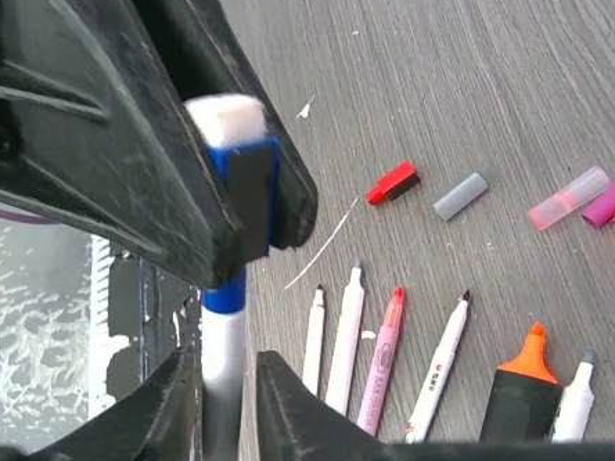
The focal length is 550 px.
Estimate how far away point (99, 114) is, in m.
0.098
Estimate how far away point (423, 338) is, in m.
0.310
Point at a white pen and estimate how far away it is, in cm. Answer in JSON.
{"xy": [441, 364], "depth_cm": 29.2}
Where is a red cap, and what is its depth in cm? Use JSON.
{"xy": [398, 179], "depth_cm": 33.7}
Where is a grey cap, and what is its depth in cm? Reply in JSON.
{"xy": [471, 186], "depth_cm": 31.1}
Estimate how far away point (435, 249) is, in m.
0.322
